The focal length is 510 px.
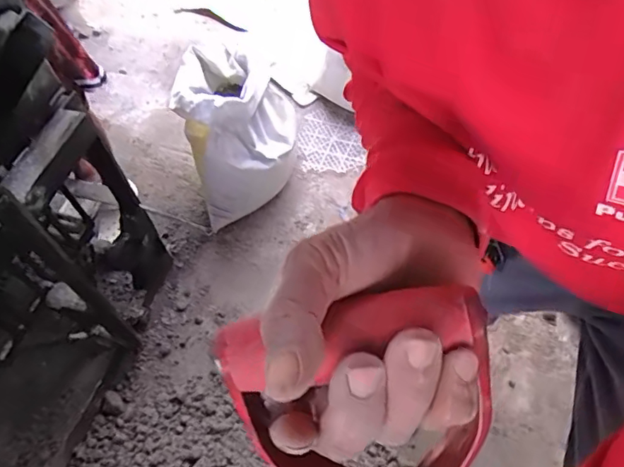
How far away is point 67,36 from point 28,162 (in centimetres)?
39.9

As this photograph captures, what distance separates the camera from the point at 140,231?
1342 mm

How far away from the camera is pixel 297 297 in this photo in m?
0.201

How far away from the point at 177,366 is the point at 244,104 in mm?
690

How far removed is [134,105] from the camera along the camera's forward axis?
1988mm

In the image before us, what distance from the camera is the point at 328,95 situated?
5.737 ft

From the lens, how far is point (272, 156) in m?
1.409

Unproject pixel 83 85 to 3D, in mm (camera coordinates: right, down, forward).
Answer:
(-522, -338, 1196)

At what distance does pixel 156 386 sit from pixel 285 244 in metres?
0.530

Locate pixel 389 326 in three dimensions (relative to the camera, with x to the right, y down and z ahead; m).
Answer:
(0.032, 0.038, 0.208)

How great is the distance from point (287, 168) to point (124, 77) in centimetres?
90.5

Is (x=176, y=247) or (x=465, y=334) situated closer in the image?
(x=465, y=334)

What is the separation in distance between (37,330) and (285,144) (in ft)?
2.513

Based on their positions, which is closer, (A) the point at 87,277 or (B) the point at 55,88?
(B) the point at 55,88

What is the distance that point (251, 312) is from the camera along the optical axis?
1.444 metres

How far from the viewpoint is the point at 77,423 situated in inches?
48.18

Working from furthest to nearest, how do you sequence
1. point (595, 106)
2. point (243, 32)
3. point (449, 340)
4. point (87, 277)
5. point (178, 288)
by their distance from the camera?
point (243, 32) > point (178, 288) > point (87, 277) > point (595, 106) > point (449, 340)

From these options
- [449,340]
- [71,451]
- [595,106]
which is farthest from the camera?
[71,451]

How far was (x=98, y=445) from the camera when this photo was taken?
1223mm

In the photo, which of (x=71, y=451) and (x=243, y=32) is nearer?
(x=71, y=451)

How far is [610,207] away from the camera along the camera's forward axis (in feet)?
0.846

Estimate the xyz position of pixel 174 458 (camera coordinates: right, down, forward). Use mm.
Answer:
(-302, 494, 1132)

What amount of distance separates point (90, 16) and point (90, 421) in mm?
1998
